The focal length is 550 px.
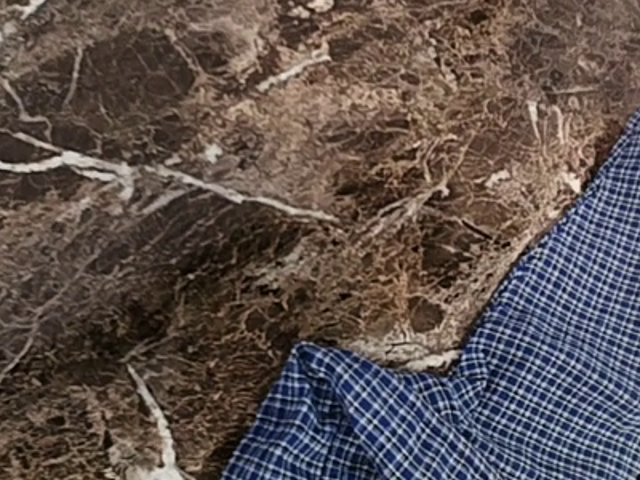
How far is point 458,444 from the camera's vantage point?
0.637ft

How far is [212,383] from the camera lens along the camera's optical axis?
20.9 centimetres

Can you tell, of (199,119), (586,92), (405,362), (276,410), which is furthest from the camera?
(586,92)

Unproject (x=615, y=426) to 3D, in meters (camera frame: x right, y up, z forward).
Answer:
(0.135, -0.082, 0.215)

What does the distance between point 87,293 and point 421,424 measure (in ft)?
0.470

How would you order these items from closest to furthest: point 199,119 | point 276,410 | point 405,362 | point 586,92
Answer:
point 276,410 < point 405,362 < point 199,119 < point 586,92

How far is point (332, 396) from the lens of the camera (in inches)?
8.08

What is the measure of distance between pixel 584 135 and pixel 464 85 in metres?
0.075

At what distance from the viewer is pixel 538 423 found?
21.6 cm

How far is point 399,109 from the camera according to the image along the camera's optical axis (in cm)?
26.4

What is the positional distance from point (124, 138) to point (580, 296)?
0.736 ft

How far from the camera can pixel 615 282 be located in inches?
9.53

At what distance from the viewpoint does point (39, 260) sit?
212mm

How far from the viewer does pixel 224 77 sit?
25.4 cm

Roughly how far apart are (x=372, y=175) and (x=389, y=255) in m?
0.038

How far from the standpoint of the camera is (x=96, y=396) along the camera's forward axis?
0.654 feet

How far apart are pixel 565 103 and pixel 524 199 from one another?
0.074m

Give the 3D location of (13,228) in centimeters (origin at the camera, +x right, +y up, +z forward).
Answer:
(-13.4, 0.6, 21.5)

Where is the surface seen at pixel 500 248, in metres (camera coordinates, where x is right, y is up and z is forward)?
(0.084, -0.004, 0.248)

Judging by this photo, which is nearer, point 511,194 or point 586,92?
point 511,194

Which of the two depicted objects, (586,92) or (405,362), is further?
(586,92)

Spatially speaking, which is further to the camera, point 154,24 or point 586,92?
point 586,92

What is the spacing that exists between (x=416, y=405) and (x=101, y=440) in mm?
123
